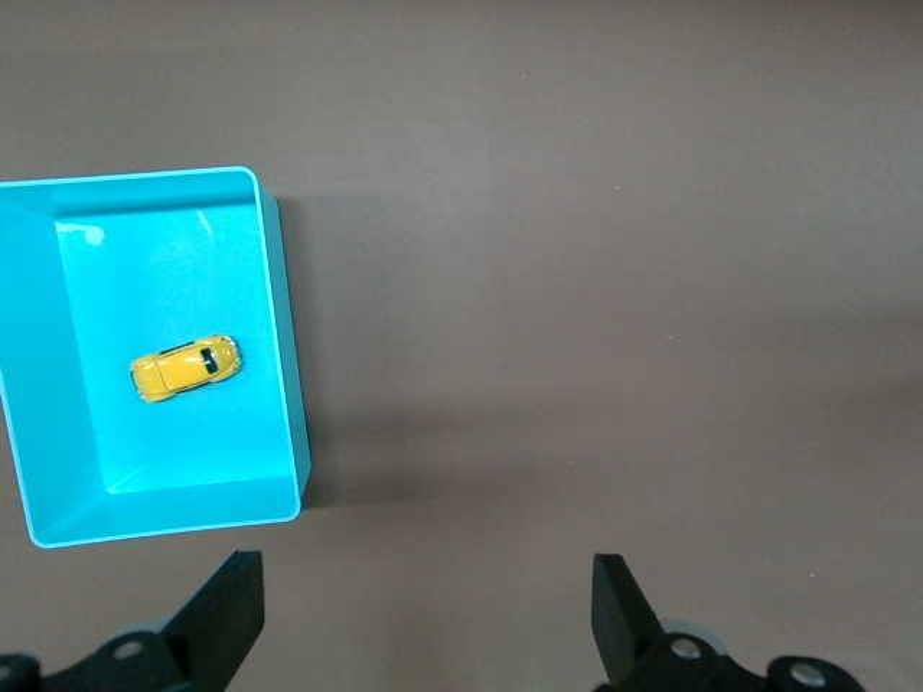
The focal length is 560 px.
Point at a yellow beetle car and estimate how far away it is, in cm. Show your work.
Location: (204, 361)
Endpoints: (136, 384), (237, 350)
Size in pixels = √((237 - 136)² + (384 - 350)²) = 107 px
Real size ≈ 10.4 cm
Depth = focal length × real size / size in pixels = 560 × 10.4 / 107 = 54.4 cm
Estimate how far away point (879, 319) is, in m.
0.638
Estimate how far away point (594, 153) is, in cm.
58.8
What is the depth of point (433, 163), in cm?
57.7
